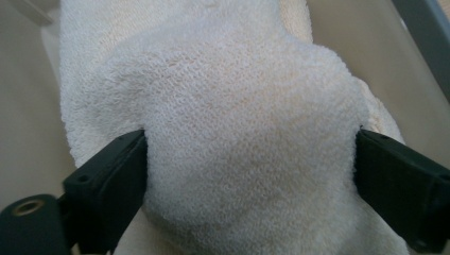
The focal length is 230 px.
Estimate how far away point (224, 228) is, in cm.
8.4
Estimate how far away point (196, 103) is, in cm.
8.3
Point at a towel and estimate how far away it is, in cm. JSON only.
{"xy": [239, 128], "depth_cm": 8.0}
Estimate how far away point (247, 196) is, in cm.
8.2
